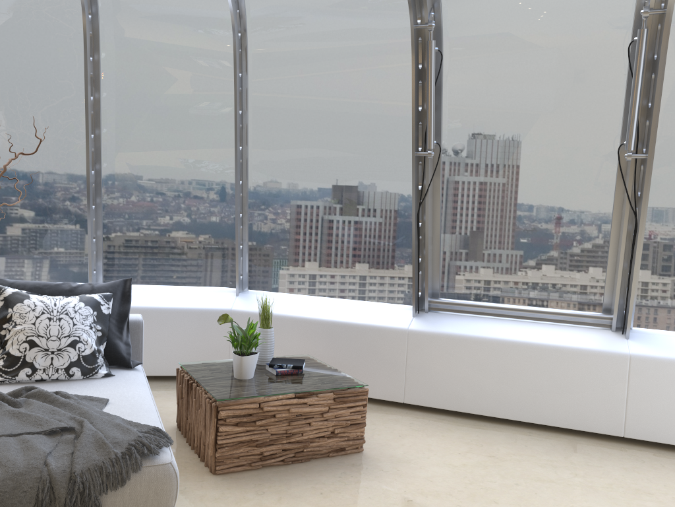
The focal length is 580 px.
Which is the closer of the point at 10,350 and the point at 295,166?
the point at 10,350

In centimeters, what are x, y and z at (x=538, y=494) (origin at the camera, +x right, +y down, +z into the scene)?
(109, 130, 317)

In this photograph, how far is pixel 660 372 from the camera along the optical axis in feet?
12.8

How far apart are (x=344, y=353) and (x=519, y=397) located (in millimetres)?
1353

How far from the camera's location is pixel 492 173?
4436 millimetres

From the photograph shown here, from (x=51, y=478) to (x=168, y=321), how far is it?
2.82 m

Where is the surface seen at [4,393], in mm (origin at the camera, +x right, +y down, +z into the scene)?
(-1678, 703, 2949)

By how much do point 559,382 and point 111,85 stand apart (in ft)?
13.5

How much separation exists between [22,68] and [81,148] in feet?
2.37

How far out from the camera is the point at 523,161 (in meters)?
4.33

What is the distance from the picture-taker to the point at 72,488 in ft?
6.98

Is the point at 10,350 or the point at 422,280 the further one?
the point at 422,280

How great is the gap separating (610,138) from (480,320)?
1.61 metres

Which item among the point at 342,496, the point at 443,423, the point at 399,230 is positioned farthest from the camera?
the point at 399,230

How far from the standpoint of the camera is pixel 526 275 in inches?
181

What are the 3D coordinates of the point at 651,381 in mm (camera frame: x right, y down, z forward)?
(2113, 863, 3933)

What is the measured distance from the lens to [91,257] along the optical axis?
193 inches

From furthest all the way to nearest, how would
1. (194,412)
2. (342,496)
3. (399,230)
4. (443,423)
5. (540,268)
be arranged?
(399,230) > (540,268) > (443,423) > (194,412) > (342,496)

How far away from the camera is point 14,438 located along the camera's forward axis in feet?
7.66

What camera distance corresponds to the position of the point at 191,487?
3023 mm

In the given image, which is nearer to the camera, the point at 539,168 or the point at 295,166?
the point at 539,168

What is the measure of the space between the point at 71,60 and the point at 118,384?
2.77m

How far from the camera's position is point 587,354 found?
160 inches
